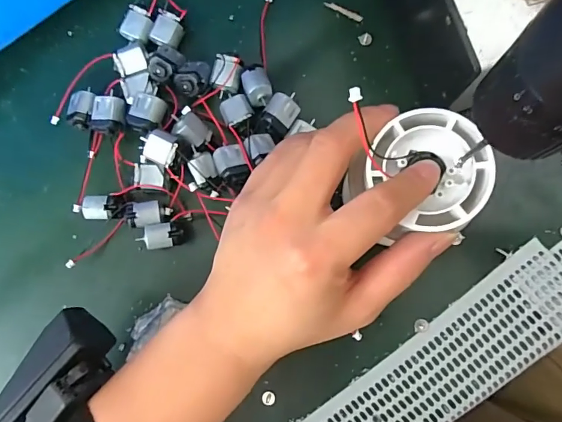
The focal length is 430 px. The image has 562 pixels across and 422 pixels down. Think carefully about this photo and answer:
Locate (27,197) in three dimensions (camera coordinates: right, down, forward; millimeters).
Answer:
(-177, -9, 296)

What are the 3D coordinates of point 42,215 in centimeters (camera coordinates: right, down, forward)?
(-16.6, 0.3, 29.4)

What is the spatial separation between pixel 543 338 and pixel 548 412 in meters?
0.153

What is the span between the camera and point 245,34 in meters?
0.291

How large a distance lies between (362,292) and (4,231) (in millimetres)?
257

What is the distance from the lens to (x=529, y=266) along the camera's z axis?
0.257 metres

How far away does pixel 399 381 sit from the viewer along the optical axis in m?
0.258

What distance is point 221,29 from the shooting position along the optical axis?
291 millimetres

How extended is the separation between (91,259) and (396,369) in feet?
0.697

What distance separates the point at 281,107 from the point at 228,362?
0.494ft

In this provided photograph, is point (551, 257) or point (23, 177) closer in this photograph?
point (551, 257)

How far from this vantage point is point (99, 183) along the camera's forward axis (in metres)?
0.279

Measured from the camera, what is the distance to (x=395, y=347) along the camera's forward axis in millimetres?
261

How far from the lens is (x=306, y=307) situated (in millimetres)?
175

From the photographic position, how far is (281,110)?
0.856 ft

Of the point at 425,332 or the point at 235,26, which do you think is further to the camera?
the point at 235,26

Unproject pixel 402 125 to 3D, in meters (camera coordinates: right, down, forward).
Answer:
(0.054, -0.038, 0.190)

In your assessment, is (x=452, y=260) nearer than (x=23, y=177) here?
Yes

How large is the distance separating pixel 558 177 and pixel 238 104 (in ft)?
0.659

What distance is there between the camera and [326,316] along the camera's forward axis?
7.14 inches

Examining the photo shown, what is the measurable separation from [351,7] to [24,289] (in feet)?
0.969
